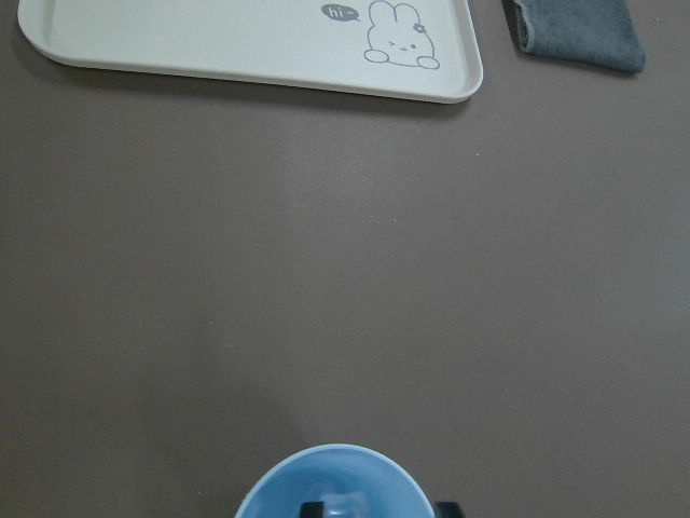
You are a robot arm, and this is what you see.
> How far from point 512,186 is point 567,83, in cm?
12.5
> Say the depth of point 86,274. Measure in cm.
25.9
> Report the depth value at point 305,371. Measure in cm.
27.0
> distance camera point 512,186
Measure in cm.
35.6
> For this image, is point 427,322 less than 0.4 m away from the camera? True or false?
true
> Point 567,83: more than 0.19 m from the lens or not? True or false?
true
